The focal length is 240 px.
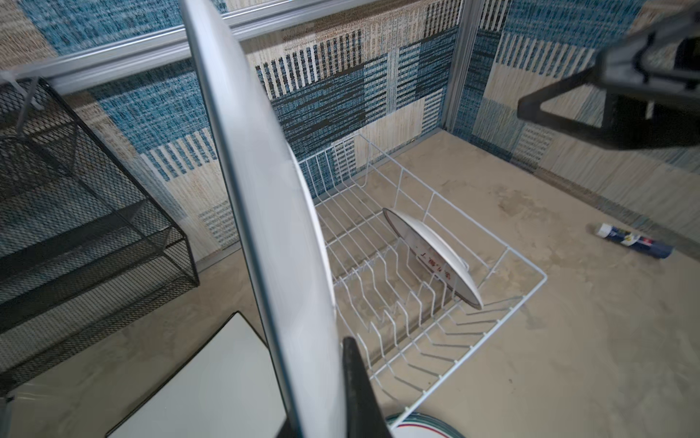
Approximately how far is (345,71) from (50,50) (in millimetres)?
445

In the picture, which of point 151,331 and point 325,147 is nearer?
point 151,331

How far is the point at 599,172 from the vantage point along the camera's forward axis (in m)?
0.545

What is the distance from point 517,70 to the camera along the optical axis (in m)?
0.588

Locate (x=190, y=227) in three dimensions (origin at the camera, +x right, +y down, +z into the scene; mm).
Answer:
(-312, 32, 525)

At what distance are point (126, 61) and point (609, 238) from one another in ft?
2.758

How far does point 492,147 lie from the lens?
28.70 inches

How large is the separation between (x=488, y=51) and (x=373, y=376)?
2.431 ft

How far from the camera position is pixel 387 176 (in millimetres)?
668

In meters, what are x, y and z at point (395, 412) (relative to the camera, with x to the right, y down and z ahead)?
(0.085, 0.269, 0.351)

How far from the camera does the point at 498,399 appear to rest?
13.67 inches

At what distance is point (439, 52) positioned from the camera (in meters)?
0.646

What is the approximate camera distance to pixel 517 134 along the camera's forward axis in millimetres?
651

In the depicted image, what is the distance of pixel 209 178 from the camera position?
493mm

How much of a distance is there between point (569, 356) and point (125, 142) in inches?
29.60

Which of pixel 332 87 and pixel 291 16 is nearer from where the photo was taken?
pixel 291 16

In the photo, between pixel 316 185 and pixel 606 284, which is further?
pixel 316 185
